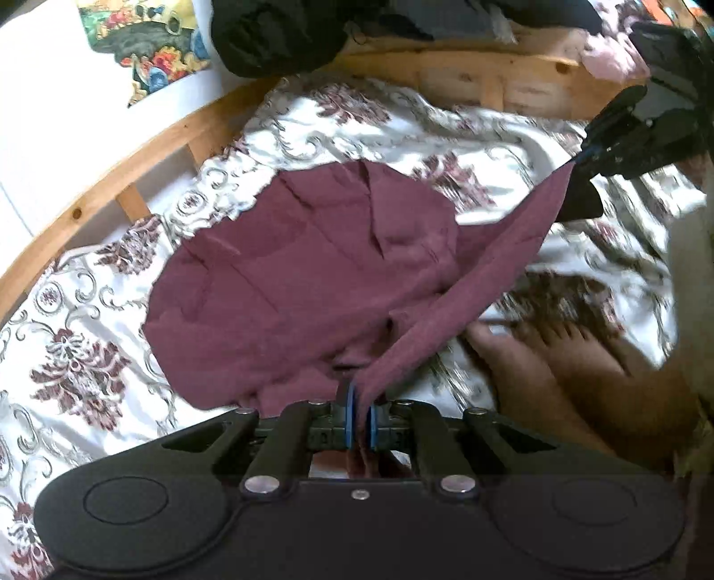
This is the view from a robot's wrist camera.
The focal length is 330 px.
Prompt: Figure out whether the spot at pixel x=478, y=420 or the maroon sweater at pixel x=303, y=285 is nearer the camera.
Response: the spot at pixel x=478, y=420

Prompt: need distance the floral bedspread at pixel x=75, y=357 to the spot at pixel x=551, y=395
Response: 58.4 cm

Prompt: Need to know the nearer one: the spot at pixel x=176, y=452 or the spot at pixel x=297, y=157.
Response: the spot at pixel x=176, y=452

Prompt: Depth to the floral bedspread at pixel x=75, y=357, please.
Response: 34.4 cm

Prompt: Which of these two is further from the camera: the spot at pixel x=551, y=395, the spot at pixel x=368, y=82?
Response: the spot at pixel x=368, y=82

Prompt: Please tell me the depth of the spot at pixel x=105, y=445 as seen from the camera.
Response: 27.2 cm

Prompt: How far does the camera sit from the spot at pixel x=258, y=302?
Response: 39.6 cm

